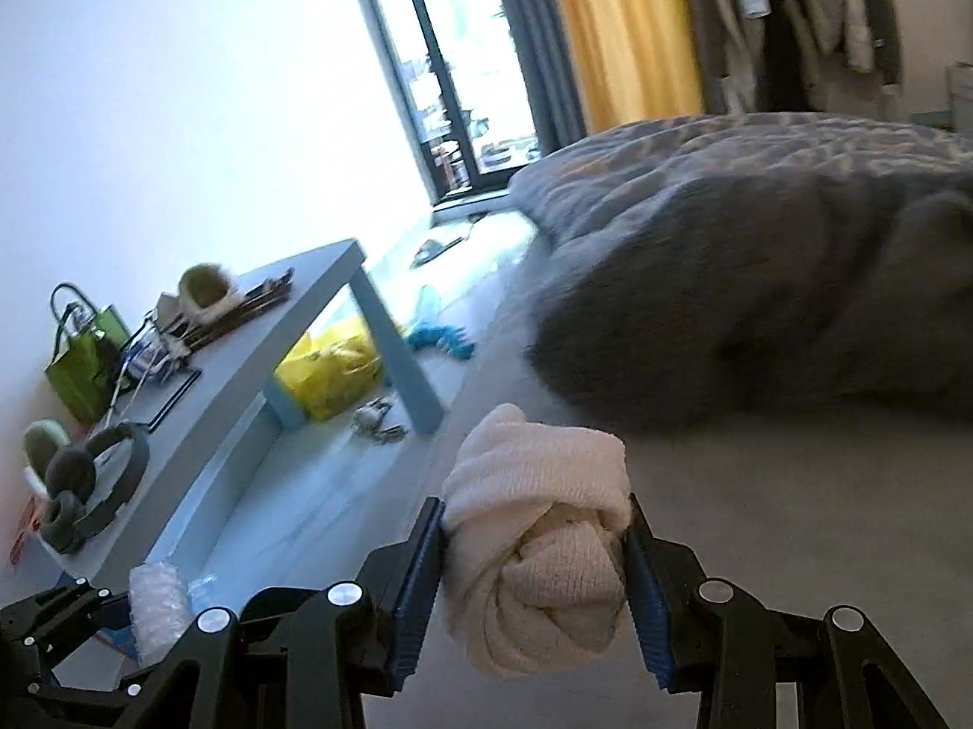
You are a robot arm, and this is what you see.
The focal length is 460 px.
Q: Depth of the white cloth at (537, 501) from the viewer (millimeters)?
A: 95 millimeters.
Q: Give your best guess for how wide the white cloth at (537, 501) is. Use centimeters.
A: 4.0 centimeters.
